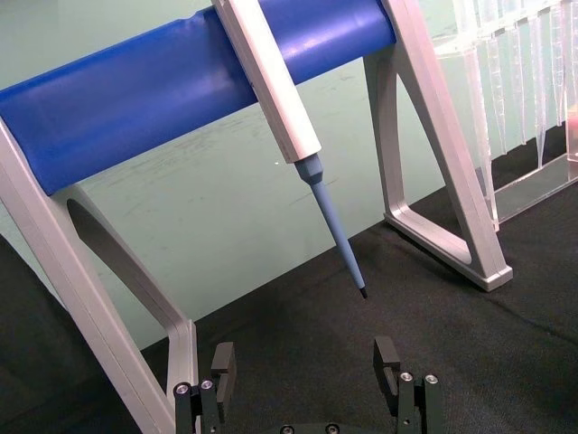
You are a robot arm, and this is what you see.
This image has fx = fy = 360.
**Estimate the distance from the camera to the spot at pixel (7, 323). Answer in inches.**
Around 20.8 in

**Estimate the distance from the camera to the spot at pixel (254, 236). Answer in inches.**
Around 28.8 in

**Estimate the distance from the camera to the spot at pixel (97, 231). Answer in inches.**
Around 11.3 in

